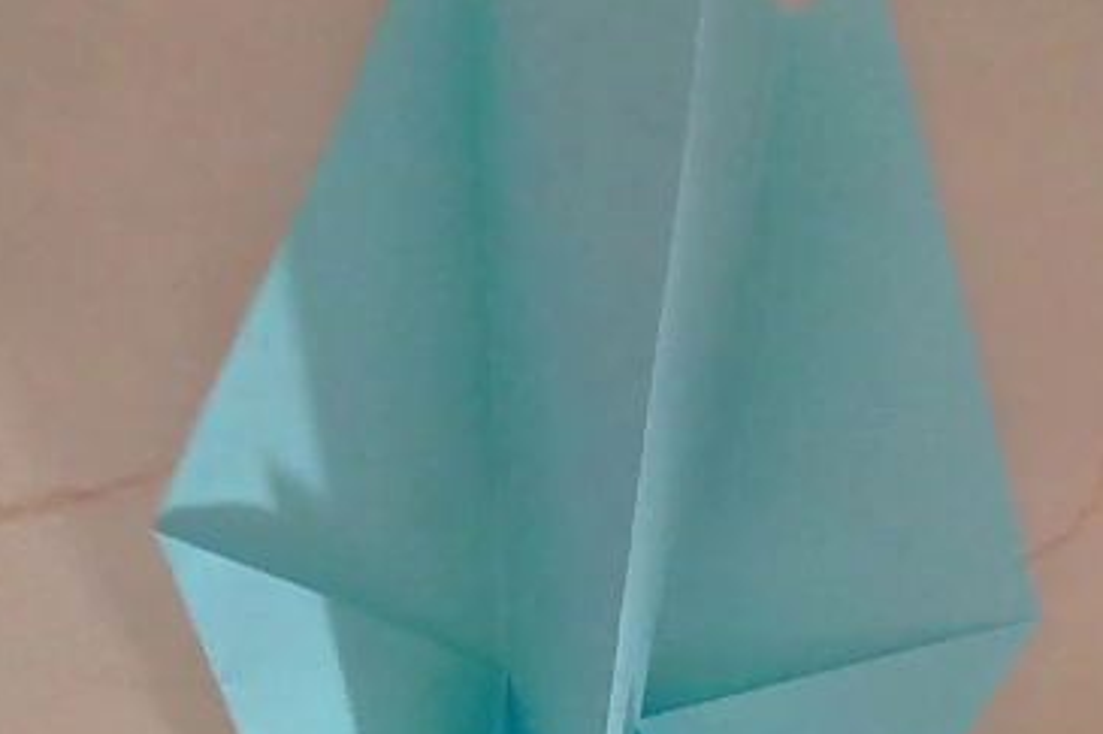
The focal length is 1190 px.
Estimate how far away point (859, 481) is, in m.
0.181
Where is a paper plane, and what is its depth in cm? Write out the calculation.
Pixel: (611, 466)
Endpoints: (211, 668), (1003, 470)
Size in pixels = sqrt((1003 - 211)**2 + (668 - 470)**2) = 816 px
Physical size ~ 11.8 cm
Distance from the camera = focal length * physical size / size in pixels = 1190 * 11.8 / 816 = 17.2 cm
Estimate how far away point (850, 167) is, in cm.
18.4
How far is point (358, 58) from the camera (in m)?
0.179
